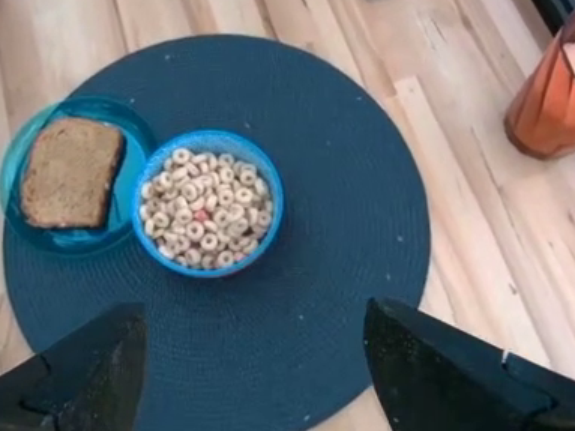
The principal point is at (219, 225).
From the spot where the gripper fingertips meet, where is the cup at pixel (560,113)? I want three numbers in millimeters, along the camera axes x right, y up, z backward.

243, 103, -245

